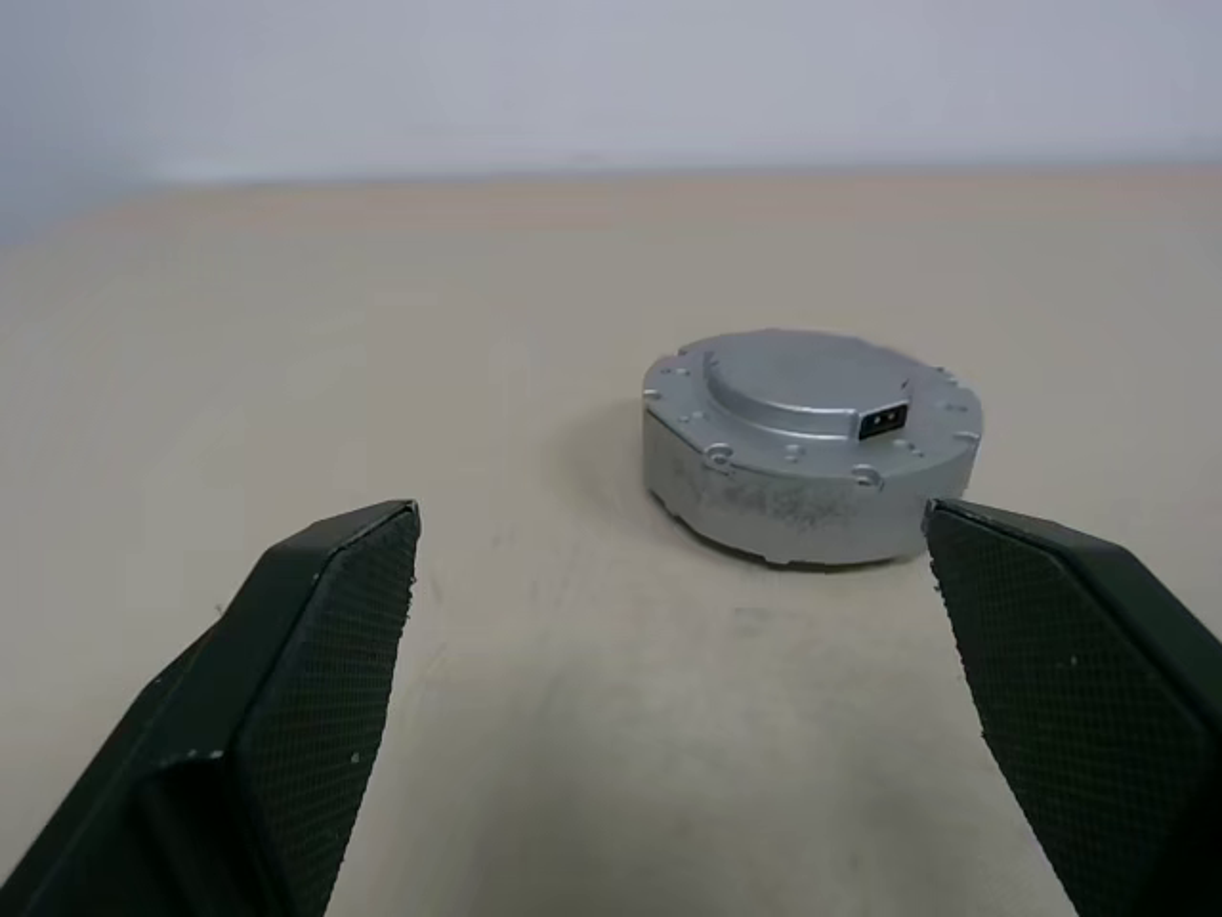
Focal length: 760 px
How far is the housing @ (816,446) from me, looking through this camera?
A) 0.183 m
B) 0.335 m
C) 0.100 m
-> A) 0.183 m
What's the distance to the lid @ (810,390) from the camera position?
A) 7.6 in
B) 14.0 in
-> A) 7.6 in
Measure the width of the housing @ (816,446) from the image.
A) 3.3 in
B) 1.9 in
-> A) 3.3 in
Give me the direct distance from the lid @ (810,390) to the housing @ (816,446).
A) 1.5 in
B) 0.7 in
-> B) 0.7 in
